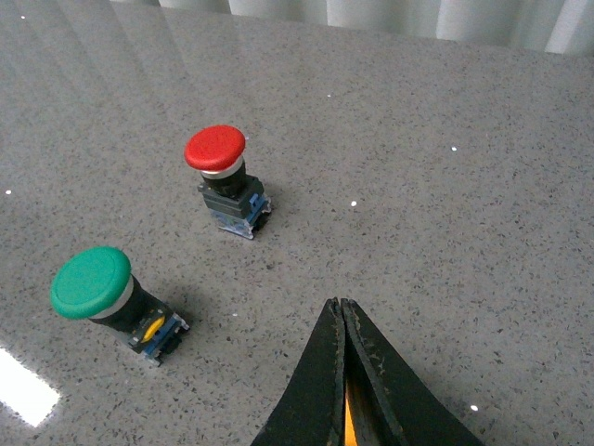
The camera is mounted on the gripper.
1. Guess how far the surface at (510,52) is from the lens. Give it in inches.
14.9
2. Given 5.3 in, is the surface at (512,126) nearer the camera than that?
no
3. I'd like the distance from the camera to the surface at (112,149). Give it in inches.
14.6
4. Does the camera see the surface at (172,400) at a greater distance than the surface at (95,157)?
no
5. Give the 3D distance separating the surface at (112,149) and the surface at (510,52). Give it in inches.
16.5
